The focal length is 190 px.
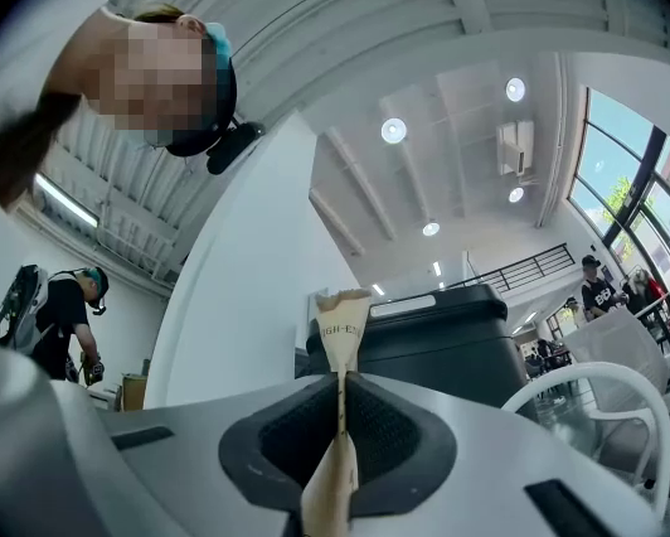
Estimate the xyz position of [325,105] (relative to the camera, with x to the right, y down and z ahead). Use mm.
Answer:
(-71, -1081, 1053)

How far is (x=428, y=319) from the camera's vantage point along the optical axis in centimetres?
35.0

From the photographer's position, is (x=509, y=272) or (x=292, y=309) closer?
(x=292, y=309)

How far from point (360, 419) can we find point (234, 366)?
10.68 inches

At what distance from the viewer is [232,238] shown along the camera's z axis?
1.180 ft

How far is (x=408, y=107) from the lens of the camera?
122.17 inches

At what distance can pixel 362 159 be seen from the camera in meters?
4.08

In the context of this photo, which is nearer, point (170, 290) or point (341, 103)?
point (341, 103)

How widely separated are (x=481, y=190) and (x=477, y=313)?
19.124 feet

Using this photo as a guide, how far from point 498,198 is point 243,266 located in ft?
21.54

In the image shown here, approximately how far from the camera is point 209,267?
297 mm

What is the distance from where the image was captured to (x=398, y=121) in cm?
308.1

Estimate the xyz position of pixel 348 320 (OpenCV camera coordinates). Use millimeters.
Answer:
(9, 35, 122)

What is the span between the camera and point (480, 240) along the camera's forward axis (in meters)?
4.67

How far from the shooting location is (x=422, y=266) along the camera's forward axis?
5530 mm

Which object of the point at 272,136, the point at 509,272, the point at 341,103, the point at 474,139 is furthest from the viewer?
the point at 509,272

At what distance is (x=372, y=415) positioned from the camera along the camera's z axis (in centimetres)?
7.3

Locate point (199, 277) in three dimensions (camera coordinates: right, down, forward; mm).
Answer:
(-221, 13, 275)

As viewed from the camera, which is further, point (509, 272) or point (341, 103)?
point (509, 272)

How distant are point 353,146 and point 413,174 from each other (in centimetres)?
163.1

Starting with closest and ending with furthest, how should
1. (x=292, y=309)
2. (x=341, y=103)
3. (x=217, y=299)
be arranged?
(x=217, y=299), (x=292, y=309), (x=341, y=103)

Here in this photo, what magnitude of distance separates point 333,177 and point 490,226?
15.533ft

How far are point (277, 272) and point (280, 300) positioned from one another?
0.07 metres
